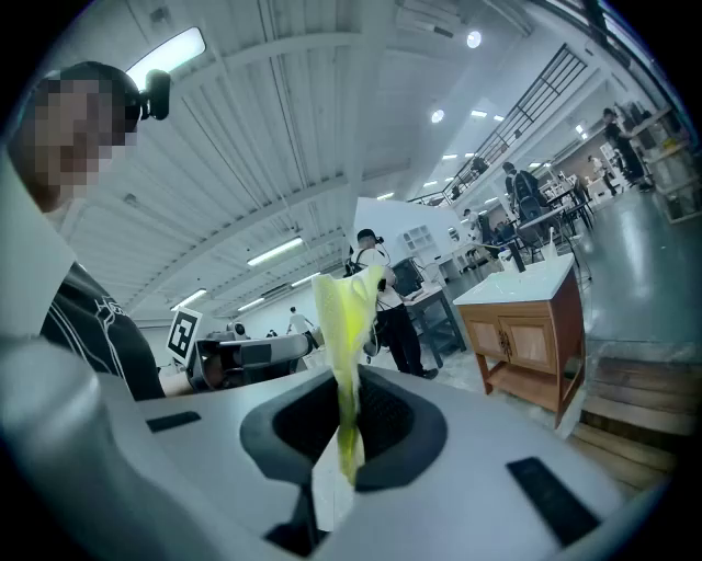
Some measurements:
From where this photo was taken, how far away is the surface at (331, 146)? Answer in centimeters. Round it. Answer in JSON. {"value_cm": 177}
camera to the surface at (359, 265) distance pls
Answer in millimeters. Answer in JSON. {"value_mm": 1512}
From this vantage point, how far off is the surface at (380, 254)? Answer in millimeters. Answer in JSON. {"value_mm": 1506}
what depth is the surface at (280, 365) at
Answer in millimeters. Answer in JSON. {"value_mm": 181}
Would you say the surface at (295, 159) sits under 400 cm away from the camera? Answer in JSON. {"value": true}
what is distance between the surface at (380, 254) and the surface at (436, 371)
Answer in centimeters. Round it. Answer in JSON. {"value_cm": 130}
